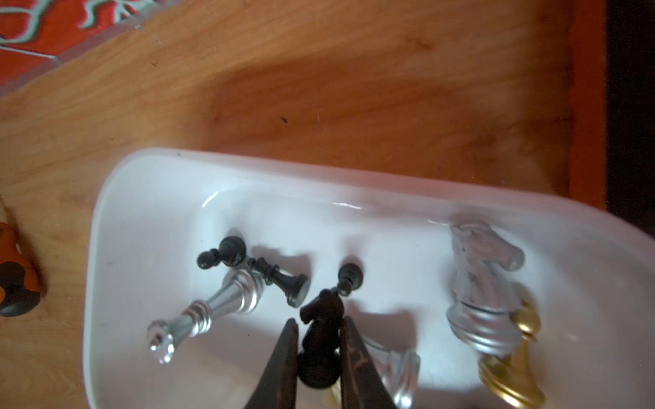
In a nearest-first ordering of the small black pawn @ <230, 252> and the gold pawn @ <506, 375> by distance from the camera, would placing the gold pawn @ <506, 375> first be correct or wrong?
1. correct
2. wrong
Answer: 1
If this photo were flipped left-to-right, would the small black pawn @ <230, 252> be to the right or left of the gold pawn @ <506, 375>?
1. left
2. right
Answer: 2
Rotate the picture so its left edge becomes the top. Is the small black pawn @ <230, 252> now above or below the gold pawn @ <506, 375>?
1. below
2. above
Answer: 2
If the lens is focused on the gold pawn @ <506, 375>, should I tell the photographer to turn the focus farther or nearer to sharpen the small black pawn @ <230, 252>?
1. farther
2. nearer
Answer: 1
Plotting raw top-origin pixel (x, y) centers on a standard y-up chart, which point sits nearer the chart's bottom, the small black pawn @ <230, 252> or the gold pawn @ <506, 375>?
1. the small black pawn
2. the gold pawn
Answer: 1
